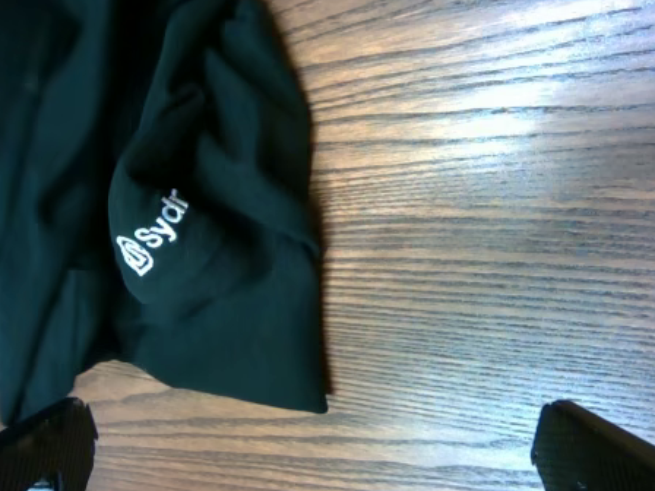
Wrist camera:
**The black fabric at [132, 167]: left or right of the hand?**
left

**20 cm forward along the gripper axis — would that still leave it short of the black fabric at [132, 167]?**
nope

